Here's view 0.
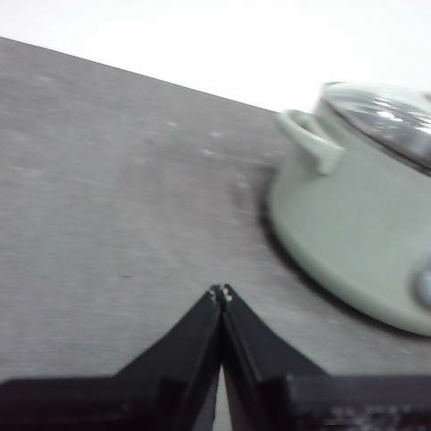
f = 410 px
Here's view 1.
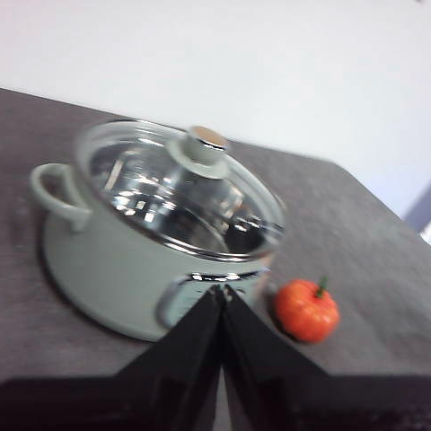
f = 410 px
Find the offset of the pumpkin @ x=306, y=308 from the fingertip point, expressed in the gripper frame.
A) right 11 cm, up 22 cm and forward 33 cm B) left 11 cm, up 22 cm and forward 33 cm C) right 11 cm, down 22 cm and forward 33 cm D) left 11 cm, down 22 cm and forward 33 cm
C) right 11 cm, down 22 cm and forward 33 cm
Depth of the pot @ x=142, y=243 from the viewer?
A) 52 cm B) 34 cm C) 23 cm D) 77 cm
B) 34 cm
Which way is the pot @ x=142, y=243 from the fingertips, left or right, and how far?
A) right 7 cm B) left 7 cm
B) left 7 cm
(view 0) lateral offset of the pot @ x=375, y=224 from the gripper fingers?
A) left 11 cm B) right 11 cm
B) right 11 cm
